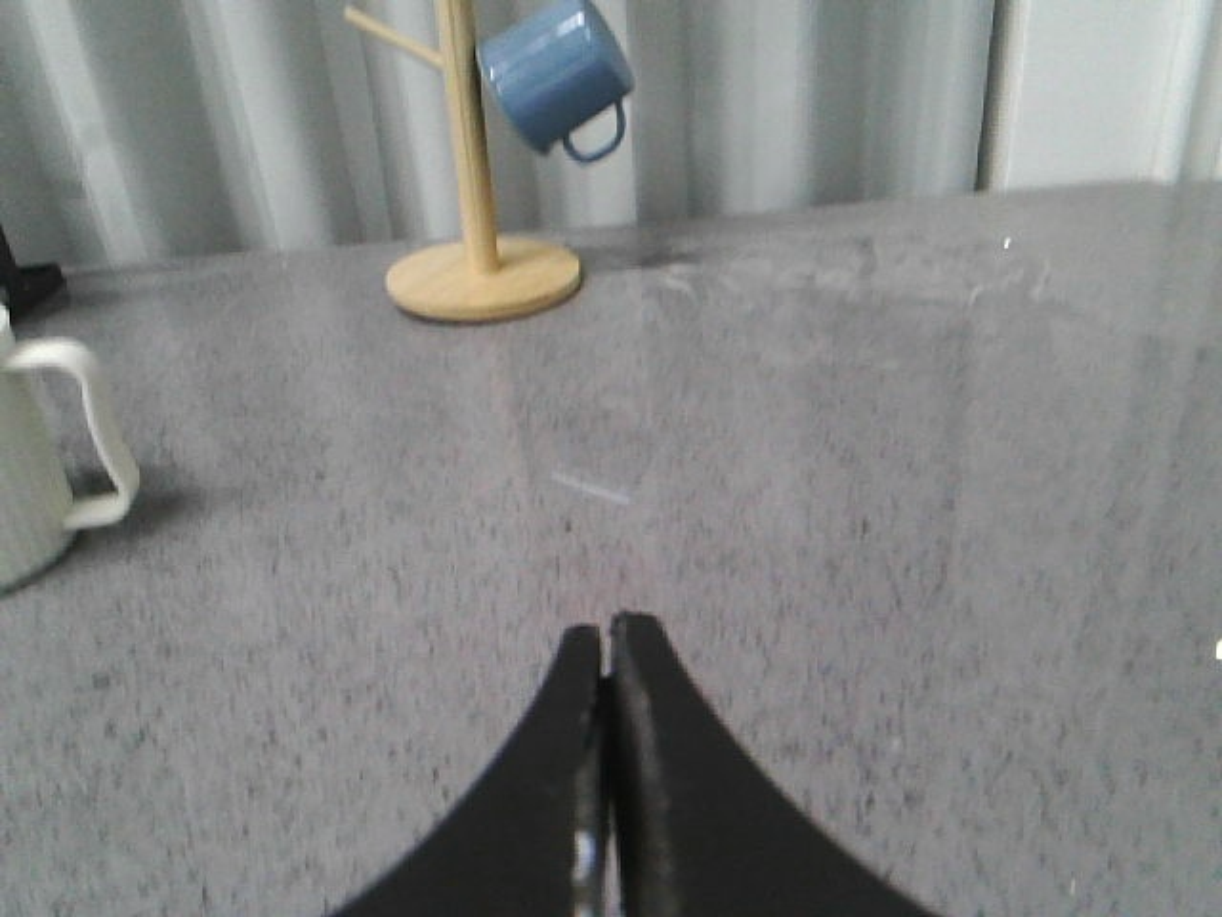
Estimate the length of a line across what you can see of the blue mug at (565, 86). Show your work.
Real span ≈ 7.5 cm
Endpoints: (508, 118), (622, 56)
Span in pixels = √((622 - 508)² + (118 - 56)²) = 130 px
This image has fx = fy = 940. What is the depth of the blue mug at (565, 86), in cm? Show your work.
Distance from the camera = focal length · real span / span in pixels = 940 · 7.5 / 130 = 54.2 cm
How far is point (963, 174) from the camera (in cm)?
73.2
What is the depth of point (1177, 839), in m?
0.233
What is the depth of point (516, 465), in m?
0.416
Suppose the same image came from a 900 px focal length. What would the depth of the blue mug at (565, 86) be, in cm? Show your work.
Distance from the camera = focal length · real span / span in pixels = 900 · 7.5 / 130 = 51.9 cm
